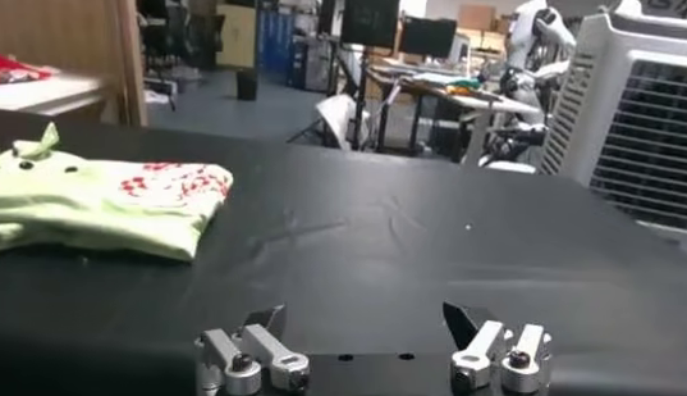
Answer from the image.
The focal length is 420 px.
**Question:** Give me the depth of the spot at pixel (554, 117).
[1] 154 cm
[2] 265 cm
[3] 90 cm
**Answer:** [1]

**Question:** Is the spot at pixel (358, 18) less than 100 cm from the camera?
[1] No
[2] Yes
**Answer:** [1]

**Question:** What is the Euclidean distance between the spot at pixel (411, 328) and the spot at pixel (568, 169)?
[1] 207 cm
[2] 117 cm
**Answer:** [2]

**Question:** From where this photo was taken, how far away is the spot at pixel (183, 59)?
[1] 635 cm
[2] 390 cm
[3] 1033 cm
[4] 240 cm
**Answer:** [1]

